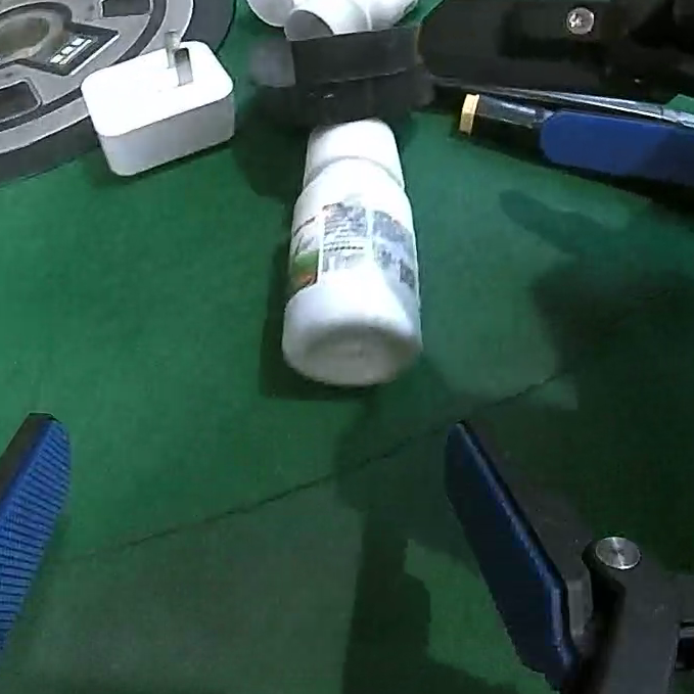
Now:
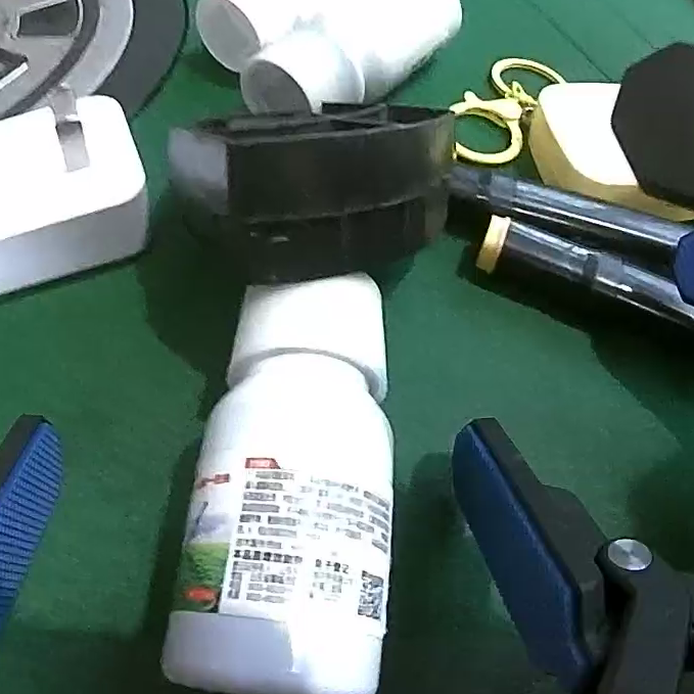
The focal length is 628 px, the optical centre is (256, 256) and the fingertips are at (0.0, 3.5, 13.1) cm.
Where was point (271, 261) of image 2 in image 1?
[324, 112]
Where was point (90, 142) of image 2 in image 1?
[194, 63]
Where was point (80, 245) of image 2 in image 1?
[190, 134]
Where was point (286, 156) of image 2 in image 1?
[329, 47]
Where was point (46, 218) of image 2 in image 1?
[169, 112]
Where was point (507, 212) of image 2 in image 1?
[477, 91]
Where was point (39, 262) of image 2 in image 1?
[162, 148]
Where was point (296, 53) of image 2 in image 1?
[322, 5]
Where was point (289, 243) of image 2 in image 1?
[335, 98]
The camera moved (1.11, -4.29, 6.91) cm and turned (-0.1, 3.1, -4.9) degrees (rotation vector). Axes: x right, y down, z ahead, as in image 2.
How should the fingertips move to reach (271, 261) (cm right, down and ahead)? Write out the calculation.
In image 1: (324, 112)
Lens distortion: small
Without the rotation = (324, 112) rotated by (0.1, -3.1, 4.9) degrees = (302, 116)
Shift in y = 116 − 261 = -145 px
Pixels from centre = 116 − 256 = -140 px
Depth = (focal length × move down − pixels from centre × move ahead) / shift = (628 × (-4.29) − (-140) × 6.91) / (-145) = (-2694.12 − (-967.4)) / (-145) = -1726.72 / (-145) = 11.9 cm
Right of the camera = (x − centre x) × depth / focal length = (271 − 256) × 11.9 / 628 = 0.3 cm
Down from the camera = (y − centre y) × depth / focal length = (261 − 256) × 11.9 / 628 = 0.1 cm
From the fingertips = (right, down, depth) − fingertips = (0.3, 0.1, 11.9) − (0.0, 3.5, 13.1) = (0.3, -3.4, -1.2) cm
Between the fingers? no
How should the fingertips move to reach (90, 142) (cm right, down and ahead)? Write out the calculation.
In image 1: (194, 63)
Lens distortion: small
Without the rotation = (194, 63) rotated by (0.1, -3.1, 4.9) degrees = (176, 55)
Shift in y = 55 − 142 = -87 px
Pixels from centre = 55 − 256 = -201 px
Depth = (focal length × move down − pixels from centre × move ahead) / shift = (628 × (-4.29) − (-201) × 6.91) / (-87) = (-2694.12 − (-1388.91)) / (-87) = -1305.21 / (-87) = 15.0 cm
Right of the camera ≈ -4.1 cm
Down from the camera ≈ -2.8 cm
From the fingertips = (right, down, depth) − fingertips = (-4.1, -2.8, 15.0) − (0.0, 3.5, 13.1) = (-4.1, -6.3, 1.9) cm
Between the fingers? no
